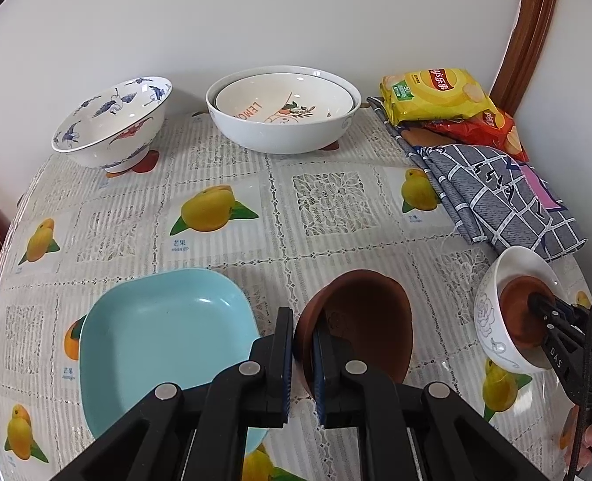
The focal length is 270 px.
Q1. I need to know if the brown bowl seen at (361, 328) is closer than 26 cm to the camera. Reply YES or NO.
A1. YES

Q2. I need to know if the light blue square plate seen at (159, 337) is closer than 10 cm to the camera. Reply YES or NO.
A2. NO

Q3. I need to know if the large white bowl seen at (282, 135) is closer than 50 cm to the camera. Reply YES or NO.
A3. YES

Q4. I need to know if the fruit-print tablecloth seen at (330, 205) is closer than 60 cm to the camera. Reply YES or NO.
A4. YES

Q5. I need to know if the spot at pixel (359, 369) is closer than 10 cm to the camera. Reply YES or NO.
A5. YES

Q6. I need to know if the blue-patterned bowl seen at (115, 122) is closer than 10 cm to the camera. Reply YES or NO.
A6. NO

